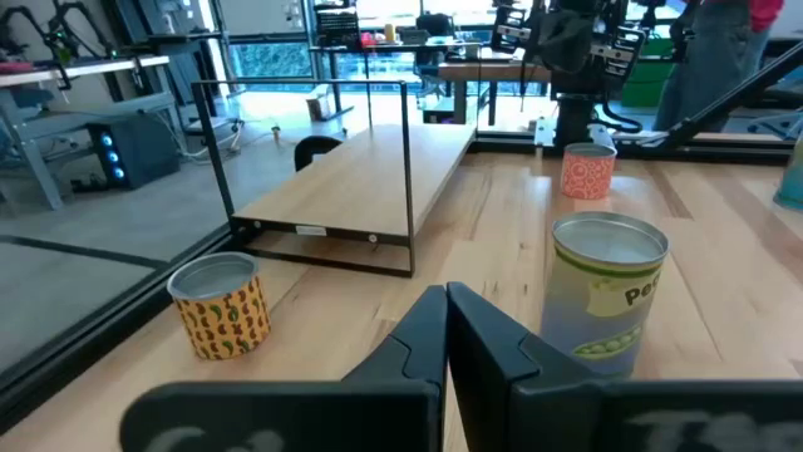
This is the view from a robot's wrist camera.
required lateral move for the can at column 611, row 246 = right
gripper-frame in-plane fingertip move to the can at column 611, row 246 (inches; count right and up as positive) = (4.3, -1.3)
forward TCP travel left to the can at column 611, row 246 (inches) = 4.8
